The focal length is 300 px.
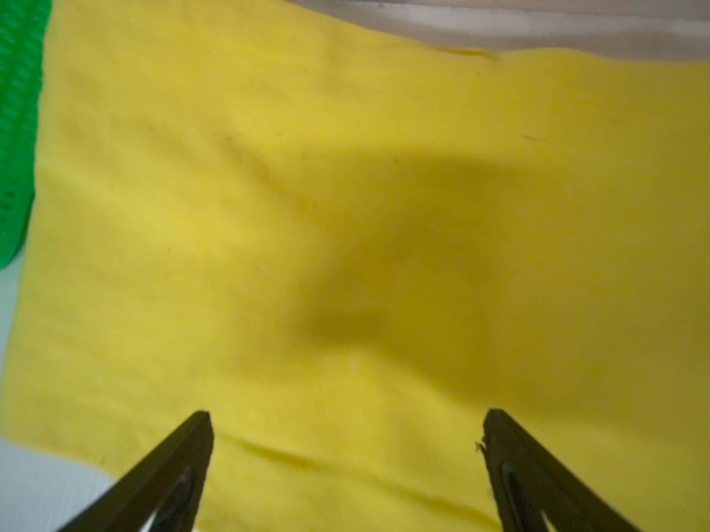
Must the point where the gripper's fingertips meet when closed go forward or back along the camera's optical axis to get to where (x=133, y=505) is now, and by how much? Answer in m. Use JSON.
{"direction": "back", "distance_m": 0.035}

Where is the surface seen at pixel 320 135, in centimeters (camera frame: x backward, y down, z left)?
(-12.5, -5.2, 1.5)

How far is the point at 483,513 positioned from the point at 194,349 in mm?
140

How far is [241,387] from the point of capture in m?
0.132

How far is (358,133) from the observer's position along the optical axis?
12.5 centimetres

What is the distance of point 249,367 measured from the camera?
0.432ft

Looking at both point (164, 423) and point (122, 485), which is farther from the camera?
point (164, 423)

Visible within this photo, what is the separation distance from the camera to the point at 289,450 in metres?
0.131

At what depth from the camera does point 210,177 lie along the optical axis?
0.125 m

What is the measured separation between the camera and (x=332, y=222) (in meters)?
0.128

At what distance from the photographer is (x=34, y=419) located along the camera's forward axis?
13.6 centimetres

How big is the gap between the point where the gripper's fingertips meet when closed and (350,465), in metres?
0.046

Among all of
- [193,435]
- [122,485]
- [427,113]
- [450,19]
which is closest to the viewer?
[122,485]

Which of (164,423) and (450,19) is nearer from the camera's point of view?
(164,423)

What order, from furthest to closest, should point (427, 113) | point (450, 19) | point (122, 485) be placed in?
point (450, 19), point (427, 113), point (122, 485)

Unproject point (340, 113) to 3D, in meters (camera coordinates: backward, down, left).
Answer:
(-0.125, -0.060, 0.006)

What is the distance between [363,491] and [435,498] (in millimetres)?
30

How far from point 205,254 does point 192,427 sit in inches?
2.73

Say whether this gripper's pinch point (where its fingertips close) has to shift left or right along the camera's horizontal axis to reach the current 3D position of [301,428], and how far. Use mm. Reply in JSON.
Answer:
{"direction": "left", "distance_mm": 20}

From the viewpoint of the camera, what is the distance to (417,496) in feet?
0.423

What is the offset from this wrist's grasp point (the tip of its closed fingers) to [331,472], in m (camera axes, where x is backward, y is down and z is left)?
(-0.035, 0.035, 0.007)

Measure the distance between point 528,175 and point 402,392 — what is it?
10.1cm

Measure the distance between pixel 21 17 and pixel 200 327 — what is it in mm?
168

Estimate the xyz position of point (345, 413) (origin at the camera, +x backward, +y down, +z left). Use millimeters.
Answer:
(-132, 60, 5)

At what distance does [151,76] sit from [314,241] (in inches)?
3.96

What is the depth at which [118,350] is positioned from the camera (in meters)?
0.134

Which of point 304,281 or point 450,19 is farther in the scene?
point 450,19
